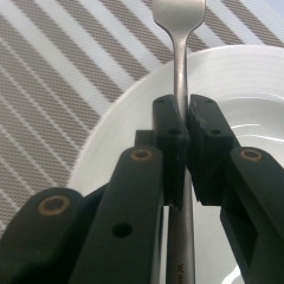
[INFO] Distance (the steel fork at (x=179, y=18), the surface at (x=255, y=219)) (cm): 11.0
[INFO] depth to the steel fork at (x=179, y=18) (cm): 13.2
[INFO] the striped placemat at (x=2, y=89) depth estimate (cm): 17.0
[INFO] the surface at (x=122, y=89) z distance from camera (cm): 17.2
[INFO] depth to the surface at (x=243, y=182) (cm): 6.7
